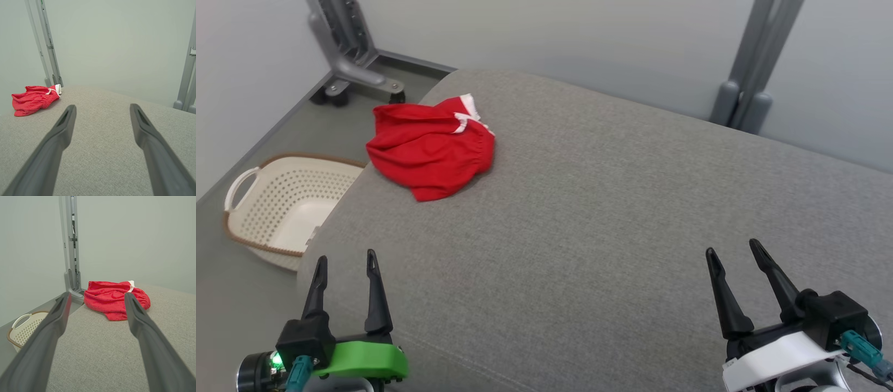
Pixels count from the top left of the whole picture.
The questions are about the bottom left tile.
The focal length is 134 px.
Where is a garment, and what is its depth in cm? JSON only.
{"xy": [114, 299], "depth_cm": 37.3}
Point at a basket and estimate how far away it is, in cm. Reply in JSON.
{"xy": [24, 329], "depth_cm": 68.1}
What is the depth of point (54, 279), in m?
0.972
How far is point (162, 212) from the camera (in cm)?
68.3
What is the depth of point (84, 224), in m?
0.939
